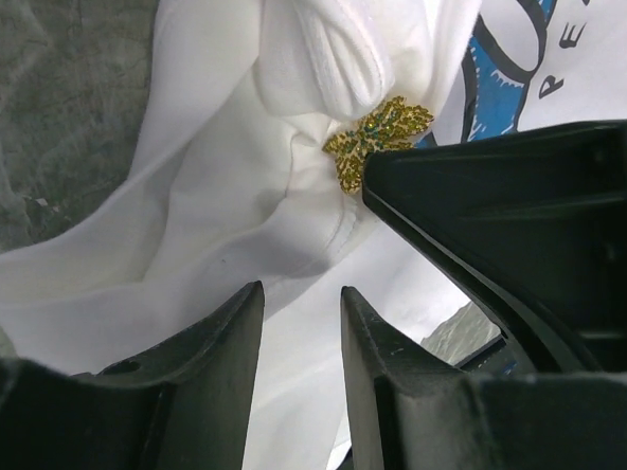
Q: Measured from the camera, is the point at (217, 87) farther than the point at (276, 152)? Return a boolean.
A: false
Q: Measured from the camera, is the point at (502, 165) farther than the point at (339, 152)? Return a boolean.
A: false
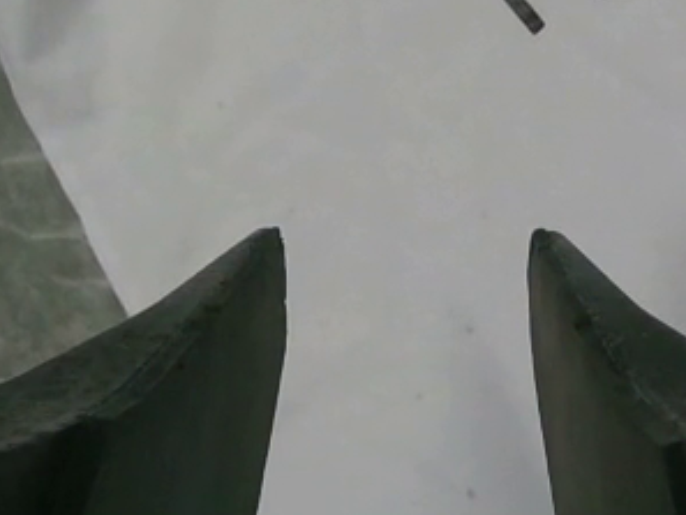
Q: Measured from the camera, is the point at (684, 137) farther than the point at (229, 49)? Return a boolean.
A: false
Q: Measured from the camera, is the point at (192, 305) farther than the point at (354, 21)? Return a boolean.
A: false
